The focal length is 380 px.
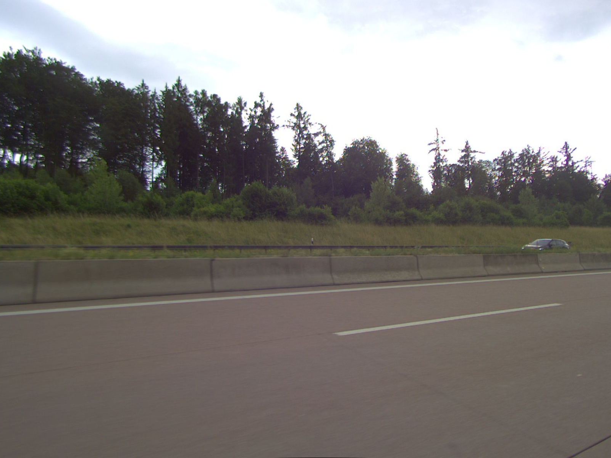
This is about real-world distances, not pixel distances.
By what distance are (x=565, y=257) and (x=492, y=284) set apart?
9.53m

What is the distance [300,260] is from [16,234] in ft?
79.4

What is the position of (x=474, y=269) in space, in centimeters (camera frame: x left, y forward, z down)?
(-645, 1399, 149)

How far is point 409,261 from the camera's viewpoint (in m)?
12.7

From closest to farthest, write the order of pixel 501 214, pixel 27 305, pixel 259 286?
pixel 27 305 → pixel 259 286 → pixel 501 214

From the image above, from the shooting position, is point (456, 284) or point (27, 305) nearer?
point (27, 305)

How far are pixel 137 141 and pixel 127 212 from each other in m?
47.0

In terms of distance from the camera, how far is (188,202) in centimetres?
3992

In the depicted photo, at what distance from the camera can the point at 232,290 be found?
912 cm

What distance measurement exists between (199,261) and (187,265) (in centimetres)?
32

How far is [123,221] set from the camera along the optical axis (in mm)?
31920

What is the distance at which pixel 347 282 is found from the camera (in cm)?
1082

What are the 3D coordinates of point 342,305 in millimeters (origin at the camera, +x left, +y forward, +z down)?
(-735, 7426, 1453)

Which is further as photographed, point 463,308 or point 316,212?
point 316,212

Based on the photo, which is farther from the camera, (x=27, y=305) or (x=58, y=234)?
(x=58, y=234)

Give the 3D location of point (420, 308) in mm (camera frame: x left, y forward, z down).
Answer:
(-2226, 7173, 1493)

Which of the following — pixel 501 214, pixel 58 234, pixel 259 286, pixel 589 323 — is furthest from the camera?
pixel 501 214

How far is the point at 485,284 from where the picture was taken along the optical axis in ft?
35.4

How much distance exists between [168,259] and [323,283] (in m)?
4.08

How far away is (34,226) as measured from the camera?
91.7ft

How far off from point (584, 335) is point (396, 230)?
39615 millimetres

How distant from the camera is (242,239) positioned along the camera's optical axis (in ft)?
110

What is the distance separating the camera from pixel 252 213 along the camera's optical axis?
41875mm
